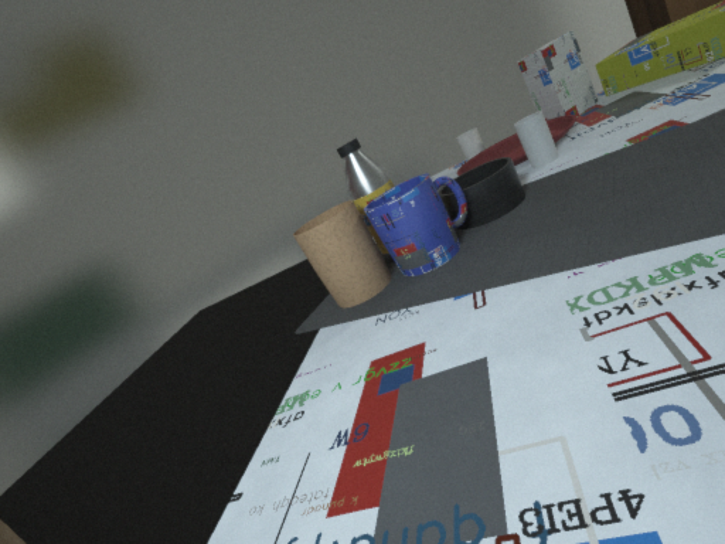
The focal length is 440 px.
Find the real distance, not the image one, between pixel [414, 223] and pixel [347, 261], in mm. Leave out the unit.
87
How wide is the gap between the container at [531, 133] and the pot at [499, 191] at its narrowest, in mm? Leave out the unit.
77
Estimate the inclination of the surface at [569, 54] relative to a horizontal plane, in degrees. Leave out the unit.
90
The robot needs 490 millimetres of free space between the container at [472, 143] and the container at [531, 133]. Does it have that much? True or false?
false
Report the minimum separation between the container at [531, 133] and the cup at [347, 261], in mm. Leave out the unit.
278
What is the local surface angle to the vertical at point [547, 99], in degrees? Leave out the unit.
0
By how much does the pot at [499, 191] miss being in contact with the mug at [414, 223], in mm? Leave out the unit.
8
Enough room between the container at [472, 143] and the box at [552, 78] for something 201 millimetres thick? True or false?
false
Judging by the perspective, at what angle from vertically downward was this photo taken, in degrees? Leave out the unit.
74
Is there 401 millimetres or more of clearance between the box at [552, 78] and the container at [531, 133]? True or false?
false
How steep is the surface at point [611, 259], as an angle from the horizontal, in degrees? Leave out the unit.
1
